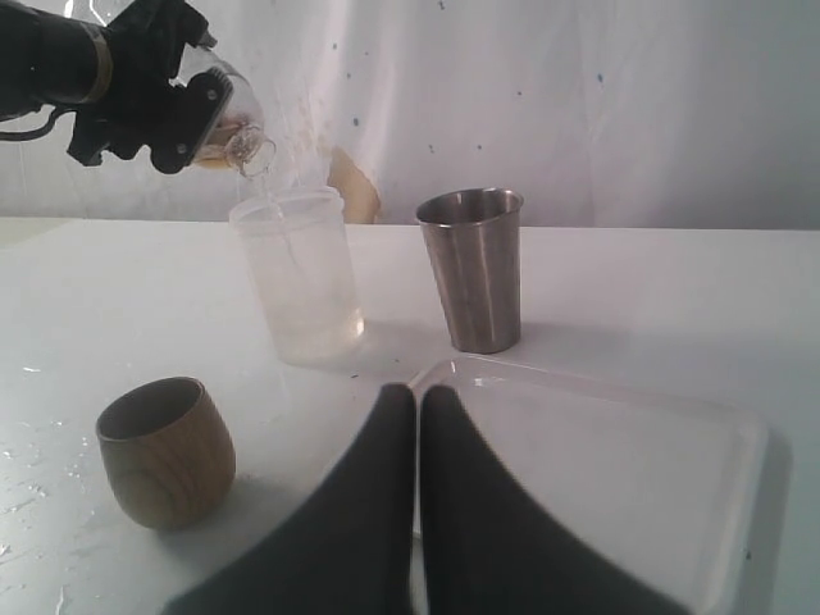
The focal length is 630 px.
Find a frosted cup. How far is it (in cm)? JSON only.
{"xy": [291, 231], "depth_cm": 51.5}
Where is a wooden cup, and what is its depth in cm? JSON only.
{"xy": [169, 458], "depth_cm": 37.7}
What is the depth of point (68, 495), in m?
0.46
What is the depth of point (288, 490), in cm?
42.3
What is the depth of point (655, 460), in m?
0.38
